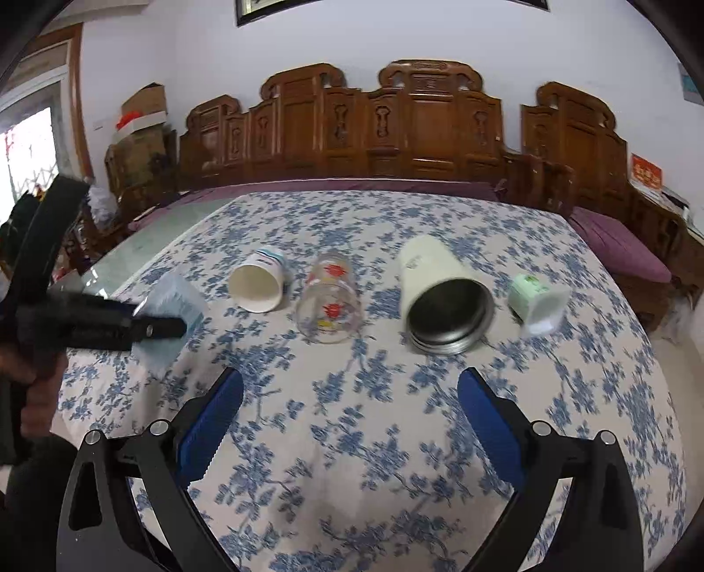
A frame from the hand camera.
1. Is it the surface at [266, 171] or the surface at [215, 281] that's closer to the camera?
the surface at [215, 281]
2. Camera distance of the surface at [493, 111]? [centimeters]
roughly 94.2 cm
3. Compute the depth of the surface at [193, 119] in camera coordinates. [centimeters]
roughly 140.0 cm
